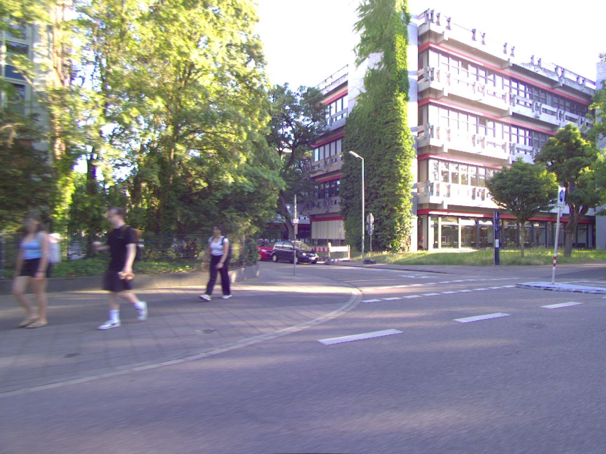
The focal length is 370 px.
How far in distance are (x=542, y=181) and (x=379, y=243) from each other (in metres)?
11.4

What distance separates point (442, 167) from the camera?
98.8 feet

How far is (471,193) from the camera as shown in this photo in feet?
98.8

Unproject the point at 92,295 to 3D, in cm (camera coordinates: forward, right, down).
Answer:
(932, -514, 162)

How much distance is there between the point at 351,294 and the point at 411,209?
64.2 feet

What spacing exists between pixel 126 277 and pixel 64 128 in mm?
4343

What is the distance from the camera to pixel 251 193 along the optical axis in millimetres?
11415

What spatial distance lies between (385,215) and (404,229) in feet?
5.54

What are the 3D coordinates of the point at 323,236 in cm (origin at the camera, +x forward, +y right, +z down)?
(4189, 237, 99)

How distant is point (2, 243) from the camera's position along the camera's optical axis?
29.0 ft

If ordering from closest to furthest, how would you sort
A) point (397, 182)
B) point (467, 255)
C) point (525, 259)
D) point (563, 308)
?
point (563, 308) → point (525, 259) → point (467, 255) → point (397, 182)

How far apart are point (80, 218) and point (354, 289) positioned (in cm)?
830

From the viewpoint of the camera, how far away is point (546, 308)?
25.7 feet

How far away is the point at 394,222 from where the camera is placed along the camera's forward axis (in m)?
26.3

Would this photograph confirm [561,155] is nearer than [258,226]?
No

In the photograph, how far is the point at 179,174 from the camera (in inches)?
597

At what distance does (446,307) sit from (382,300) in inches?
62.8

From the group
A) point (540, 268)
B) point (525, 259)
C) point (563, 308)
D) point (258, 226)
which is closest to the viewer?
point (563, 308)

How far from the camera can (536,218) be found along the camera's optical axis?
1476 inches

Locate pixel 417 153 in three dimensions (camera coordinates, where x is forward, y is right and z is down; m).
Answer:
(29.32, 9.12, -5.64)

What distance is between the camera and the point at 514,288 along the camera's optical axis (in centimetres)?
1095

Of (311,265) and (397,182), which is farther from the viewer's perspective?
(397,182)

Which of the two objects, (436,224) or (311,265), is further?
(436,224)
